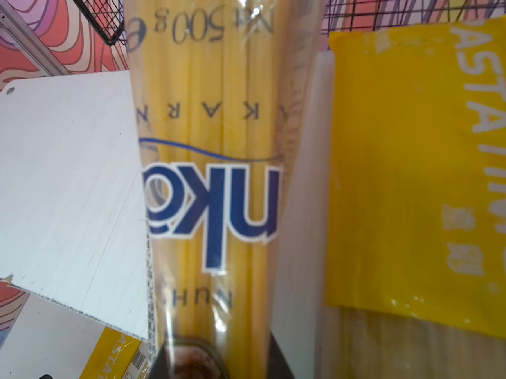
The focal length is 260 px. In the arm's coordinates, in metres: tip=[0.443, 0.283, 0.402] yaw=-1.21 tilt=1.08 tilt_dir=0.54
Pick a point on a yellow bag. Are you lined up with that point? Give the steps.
Yellow bag: at (424, 185)
Where the gripper would land if lowered vertically: (222, 328)
Error right in the picture ≈ 0.084 m
Error up in the picture ≈ 0.042 m
Picture right, in the arm's axes = (cos(yaw), sin(yaw)) = (cos(-1.21), sin(-1.21)) = (0.353, -0.936)
Picture up, in the arm's axes = (-sin(yaw), cos(yaw)) = (0.936, 0.353)
Move = error right × picture right + error up × picture up = 0.084 × (0.353, -0.936) + 0.042 × (0.936, 0.353) = (0.069, -0.064) m
Target = tip + move = (0.443, 0.283) + (0.069, -0.064) = (0.512, 0.219) m
Length of the move = √(0.069² + (-0.064)²) = 0.094 m
Lined up (within 0.02 m)? 0.094 ≥ 0.02, so no
